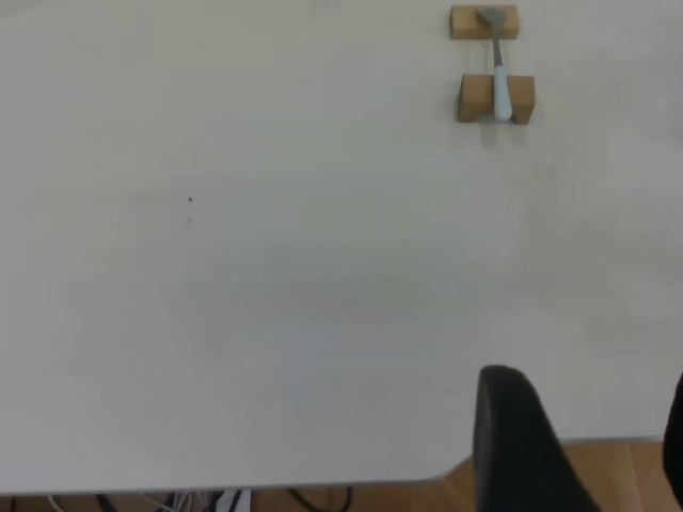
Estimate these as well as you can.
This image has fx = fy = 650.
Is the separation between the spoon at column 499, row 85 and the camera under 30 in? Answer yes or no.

yes

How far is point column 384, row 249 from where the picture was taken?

21.0 in

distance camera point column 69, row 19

25.7 in

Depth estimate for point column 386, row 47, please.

24.6 in

